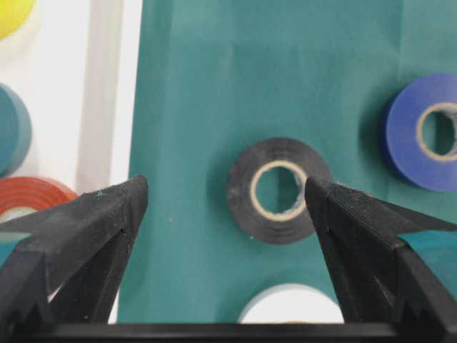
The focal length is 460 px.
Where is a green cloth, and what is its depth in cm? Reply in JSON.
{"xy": [235, 74], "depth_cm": 31.1}
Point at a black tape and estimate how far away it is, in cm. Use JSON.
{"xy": [289, 226], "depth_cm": 29.0}
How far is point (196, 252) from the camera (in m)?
0.306
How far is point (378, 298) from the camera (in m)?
0.128
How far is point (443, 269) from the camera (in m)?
0.090
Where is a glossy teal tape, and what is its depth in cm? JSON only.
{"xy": [15, 125], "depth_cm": 28.5}
